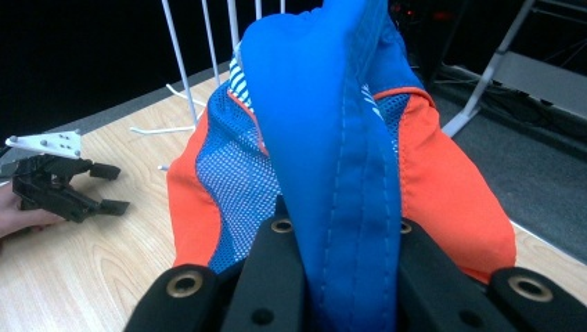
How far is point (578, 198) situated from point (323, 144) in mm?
1812

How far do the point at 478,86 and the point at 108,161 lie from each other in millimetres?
1692

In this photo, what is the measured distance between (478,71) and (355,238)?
94.46 inches

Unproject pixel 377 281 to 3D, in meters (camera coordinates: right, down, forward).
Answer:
(0.018, 0.025, 0.065)

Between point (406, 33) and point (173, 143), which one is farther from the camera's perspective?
point (406, 33)

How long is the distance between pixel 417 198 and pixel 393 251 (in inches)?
2.17

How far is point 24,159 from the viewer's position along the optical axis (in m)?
0.384

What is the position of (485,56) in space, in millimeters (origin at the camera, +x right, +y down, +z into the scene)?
(1250, -713, 1941)

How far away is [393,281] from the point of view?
0.066m

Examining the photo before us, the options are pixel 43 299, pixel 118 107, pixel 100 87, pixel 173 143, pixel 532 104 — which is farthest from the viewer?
pixel 532 104

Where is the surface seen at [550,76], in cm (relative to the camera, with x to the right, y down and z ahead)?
(116.0, -40.1, 134.7)

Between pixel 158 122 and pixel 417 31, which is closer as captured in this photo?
pixel 158 122

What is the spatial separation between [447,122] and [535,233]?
2.345ft

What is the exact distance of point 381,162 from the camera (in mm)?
70

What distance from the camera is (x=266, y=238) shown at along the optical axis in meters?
0.076

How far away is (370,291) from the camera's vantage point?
65 millimetres

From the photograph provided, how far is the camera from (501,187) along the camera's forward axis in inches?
53.89

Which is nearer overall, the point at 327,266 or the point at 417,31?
the point at 327,266

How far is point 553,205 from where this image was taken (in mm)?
1310

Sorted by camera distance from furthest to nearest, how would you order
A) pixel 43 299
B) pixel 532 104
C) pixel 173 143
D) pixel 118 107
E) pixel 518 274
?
pixel 532 104 → pixel 118 107 → pixel 173 143 → pixel 43 299 → pixel 518 274

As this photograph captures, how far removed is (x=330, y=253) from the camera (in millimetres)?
66

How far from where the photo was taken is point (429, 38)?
180.5cm

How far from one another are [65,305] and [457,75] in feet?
7.576
